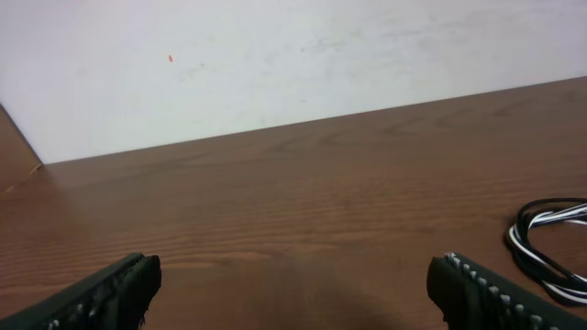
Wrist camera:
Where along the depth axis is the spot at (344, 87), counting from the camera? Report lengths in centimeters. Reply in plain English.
Seen from the camera, the spot at (344, 87) lies at a depth of 58.2 cm.
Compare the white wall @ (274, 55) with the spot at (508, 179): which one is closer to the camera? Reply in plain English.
The nearer to the camera, of the white wall @ (274, 55) and the spot at (508, 179), is the spot at (508, 179).
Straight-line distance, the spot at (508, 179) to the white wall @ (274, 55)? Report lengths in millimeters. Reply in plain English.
The straight-line distance between the spot at (508, 179) and the white wall @ (274, 55) is 414 mm.
